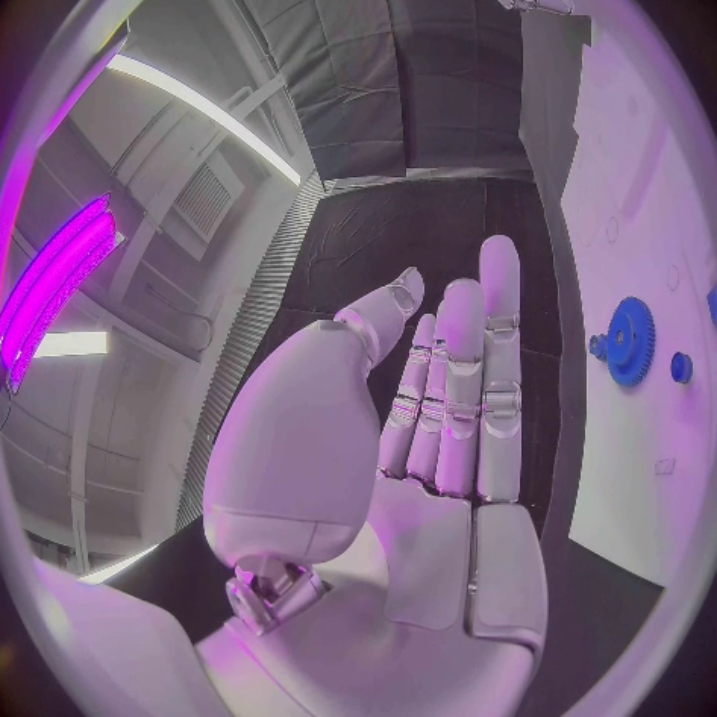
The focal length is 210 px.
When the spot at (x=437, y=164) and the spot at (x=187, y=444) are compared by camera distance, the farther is the spot at (x=187, y=444).
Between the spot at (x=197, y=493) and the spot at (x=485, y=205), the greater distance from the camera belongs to the spot at (x=197, y=493).
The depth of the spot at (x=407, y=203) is 99.8 centimetres.
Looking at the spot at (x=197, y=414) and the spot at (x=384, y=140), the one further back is the spot at (x=197, y=414).
